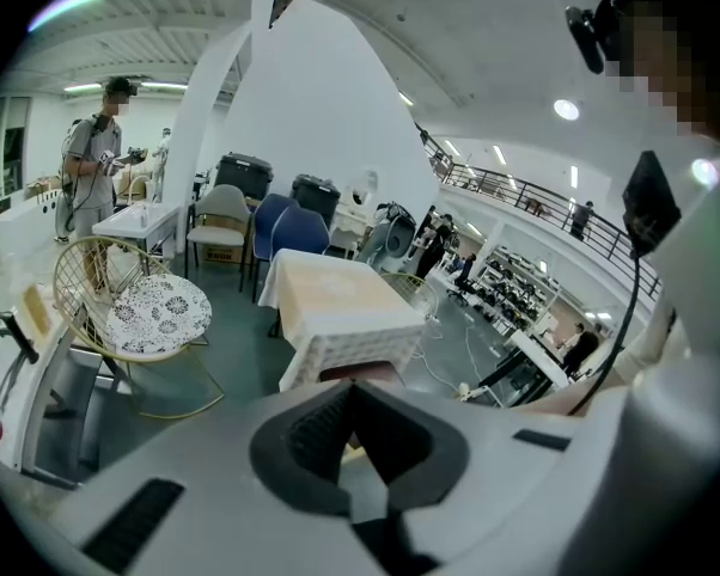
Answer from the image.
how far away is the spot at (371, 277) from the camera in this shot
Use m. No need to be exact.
1.1
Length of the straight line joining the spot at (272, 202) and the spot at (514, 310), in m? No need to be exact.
5.1
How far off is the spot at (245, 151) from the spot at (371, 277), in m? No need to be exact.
2.3
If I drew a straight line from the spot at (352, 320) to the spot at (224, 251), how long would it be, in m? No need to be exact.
1.7
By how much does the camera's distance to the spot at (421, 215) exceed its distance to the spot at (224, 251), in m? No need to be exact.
2.2
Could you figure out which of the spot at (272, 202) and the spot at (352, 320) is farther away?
spot at (272, 202)
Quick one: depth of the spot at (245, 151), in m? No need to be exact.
1.7
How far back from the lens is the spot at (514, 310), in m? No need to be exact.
3.5
